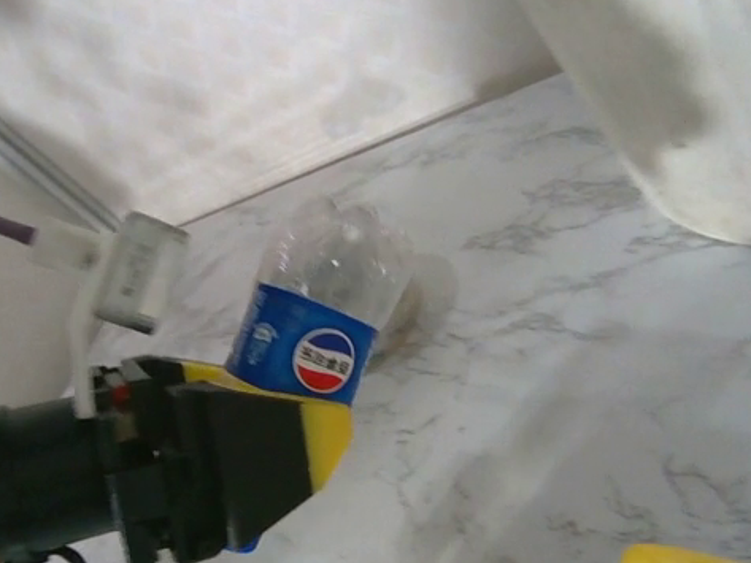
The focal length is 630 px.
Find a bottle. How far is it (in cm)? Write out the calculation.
Pixel: (337, 268)
Endpoints: (259, 272), (378, 328)
Size in pixels = √((378 - 259)² + (328 - 272)²) = 132 px
Actual size ≈ 5.5 cm
Distance from the camera = focal length × actual size / size in pixels = 630 × 5.5 / 132 = 26.2 cm
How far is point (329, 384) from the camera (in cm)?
25.6
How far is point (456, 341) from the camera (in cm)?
39.1
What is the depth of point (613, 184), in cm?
38.0
